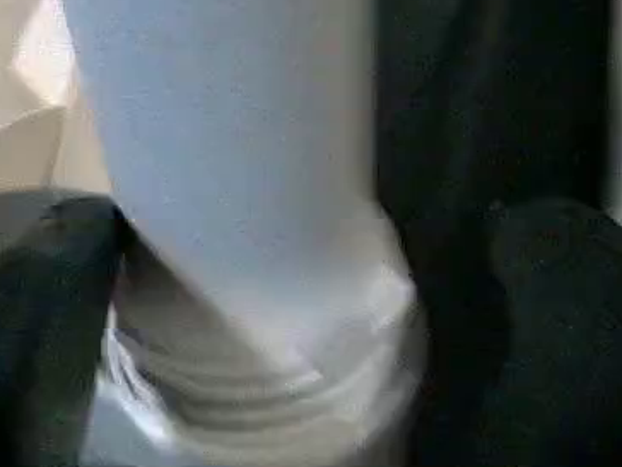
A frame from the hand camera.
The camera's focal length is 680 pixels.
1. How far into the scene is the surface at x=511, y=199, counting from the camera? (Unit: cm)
24.7
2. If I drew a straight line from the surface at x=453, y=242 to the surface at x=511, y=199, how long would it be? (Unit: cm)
3.0
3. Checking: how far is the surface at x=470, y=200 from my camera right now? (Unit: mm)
248
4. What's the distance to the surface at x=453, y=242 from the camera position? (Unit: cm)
23.5
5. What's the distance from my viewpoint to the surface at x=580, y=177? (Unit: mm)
253
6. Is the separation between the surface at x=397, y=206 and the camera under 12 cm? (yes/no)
no
